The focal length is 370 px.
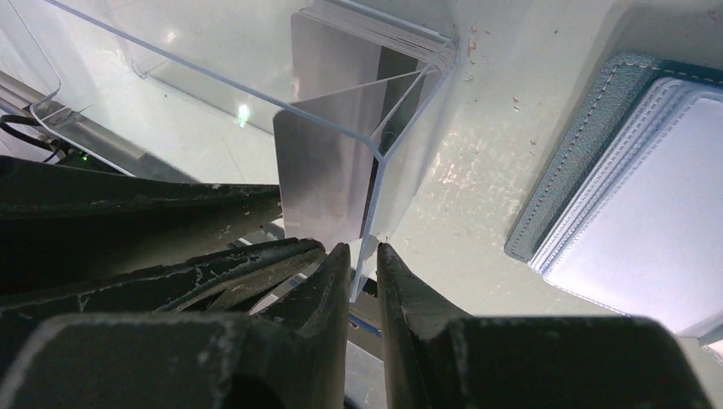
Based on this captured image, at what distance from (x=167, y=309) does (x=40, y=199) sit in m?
0.037

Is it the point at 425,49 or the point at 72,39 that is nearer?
the point at 425,49

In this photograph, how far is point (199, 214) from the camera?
0.356 feet

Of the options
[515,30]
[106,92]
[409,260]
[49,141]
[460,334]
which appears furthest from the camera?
[49,141]

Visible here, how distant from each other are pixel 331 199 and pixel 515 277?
12.5 cm

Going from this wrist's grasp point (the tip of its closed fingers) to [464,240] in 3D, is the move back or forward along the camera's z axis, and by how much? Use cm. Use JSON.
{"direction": "forward", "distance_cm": 4.2}

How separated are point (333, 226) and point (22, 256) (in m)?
0.078

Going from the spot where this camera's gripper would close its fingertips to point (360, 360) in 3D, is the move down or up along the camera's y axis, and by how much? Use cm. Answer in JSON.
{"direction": "down", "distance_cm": 15.6}

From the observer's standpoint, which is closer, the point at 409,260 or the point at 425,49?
the point at 425,49

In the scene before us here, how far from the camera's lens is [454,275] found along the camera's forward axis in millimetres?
217

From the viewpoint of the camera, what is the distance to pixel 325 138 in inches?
3.81

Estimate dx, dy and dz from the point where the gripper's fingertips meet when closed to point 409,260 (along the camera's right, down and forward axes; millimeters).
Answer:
(29, 17, 81)

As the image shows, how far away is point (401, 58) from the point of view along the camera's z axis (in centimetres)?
13.1

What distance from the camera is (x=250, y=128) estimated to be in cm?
21.6

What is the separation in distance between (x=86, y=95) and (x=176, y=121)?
11.2 cm

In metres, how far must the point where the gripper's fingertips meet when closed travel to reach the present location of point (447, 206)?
0.054

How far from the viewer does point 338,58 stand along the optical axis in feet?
0.472

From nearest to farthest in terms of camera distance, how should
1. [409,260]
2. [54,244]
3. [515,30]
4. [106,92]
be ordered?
[54,244] → [515,30] → [409,260] → [106,92]

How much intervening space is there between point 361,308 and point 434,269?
0.362ft

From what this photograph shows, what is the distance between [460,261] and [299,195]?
122 millimetres

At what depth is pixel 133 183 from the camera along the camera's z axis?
9.8 centimetres

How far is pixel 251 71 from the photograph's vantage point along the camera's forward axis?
18.1 cm

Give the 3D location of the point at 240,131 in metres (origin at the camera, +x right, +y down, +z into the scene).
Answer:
(-0.076, -0.046, 0.224)

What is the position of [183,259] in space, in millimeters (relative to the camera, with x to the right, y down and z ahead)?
(-59, 17, 120)

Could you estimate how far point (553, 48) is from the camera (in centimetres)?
11.0

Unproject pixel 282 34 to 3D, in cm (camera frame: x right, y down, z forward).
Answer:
(-3.5, -7.3, 15.6)
